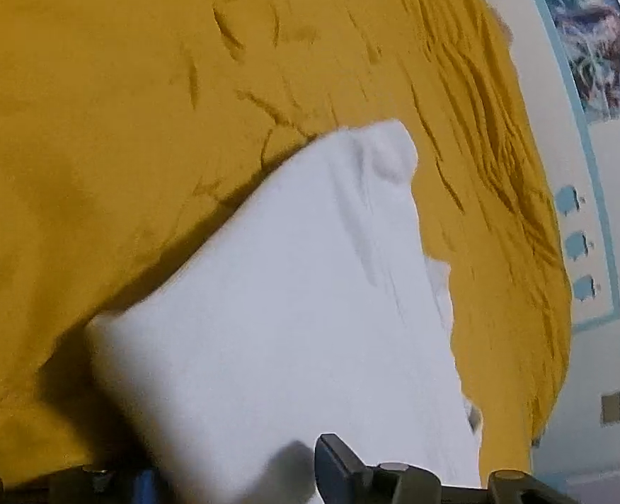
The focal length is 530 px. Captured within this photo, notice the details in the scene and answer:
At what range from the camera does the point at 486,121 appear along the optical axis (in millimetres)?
1374

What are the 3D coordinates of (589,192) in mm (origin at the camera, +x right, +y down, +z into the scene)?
(1014, -243, 1732)

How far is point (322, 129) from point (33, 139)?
8.89 inches

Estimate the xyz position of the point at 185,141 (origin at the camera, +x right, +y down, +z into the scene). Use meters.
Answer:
(-0.043, -0.040, 0.183)

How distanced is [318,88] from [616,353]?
2.075m

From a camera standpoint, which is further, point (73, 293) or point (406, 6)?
point (406, 6)

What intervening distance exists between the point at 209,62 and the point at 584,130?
1.822 m

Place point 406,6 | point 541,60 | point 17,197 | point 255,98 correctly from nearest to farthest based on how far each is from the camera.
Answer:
1. point 17,197
2. point 255,98
3. point 406,6
4. point 541,60

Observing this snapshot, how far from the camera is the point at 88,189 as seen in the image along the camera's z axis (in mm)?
131

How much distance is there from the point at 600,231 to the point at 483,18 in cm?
89.4

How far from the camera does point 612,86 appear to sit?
160.8cm

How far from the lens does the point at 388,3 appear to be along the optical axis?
0.852 meters

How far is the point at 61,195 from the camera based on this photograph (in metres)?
0.121

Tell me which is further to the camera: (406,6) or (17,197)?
(406,6)

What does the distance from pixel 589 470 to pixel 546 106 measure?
1.651 meters

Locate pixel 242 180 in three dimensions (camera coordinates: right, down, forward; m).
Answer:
(-0.027, -0.029, 0.211)

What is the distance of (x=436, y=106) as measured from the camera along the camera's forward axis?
104.6cm

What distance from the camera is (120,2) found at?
0.161 meters

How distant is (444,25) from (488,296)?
70.1 cm

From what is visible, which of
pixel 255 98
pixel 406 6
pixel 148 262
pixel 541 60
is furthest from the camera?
pixel 541 60

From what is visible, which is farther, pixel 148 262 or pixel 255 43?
pixel 255 43

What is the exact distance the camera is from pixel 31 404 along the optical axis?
10.2 centimetres

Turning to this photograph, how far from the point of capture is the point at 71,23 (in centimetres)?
13.5
